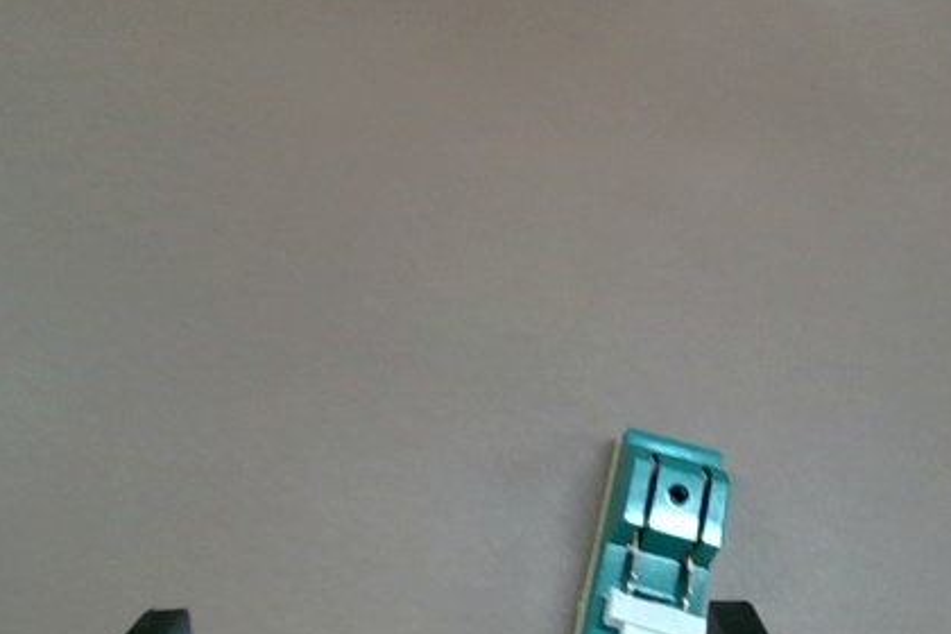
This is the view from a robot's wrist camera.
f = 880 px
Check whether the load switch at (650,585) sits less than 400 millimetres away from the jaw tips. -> Yes.
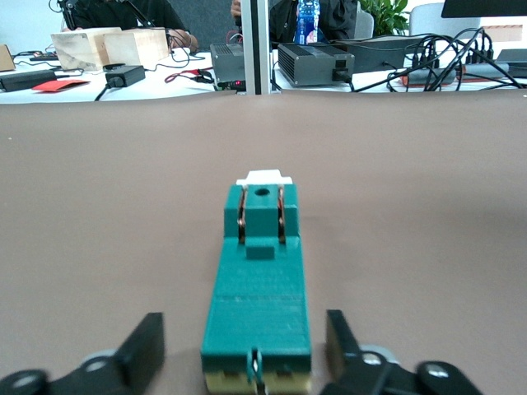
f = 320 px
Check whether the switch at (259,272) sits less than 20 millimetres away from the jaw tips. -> No.
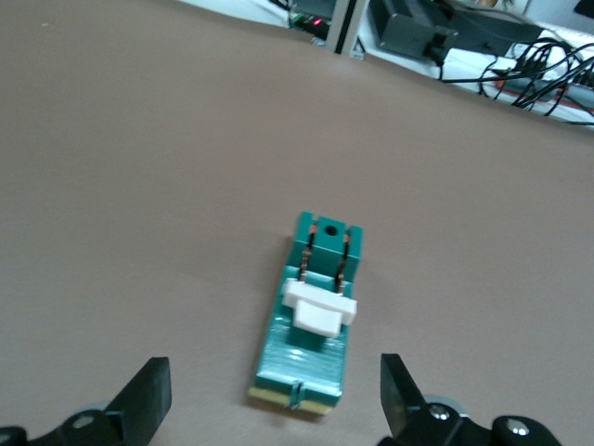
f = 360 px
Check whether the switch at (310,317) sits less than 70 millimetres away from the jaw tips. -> Yes.
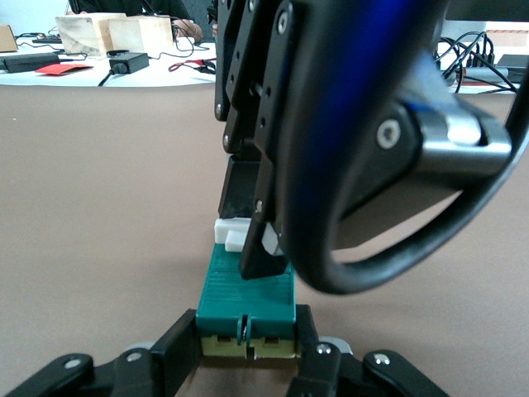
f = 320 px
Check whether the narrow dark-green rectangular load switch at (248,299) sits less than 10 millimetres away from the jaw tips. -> No.
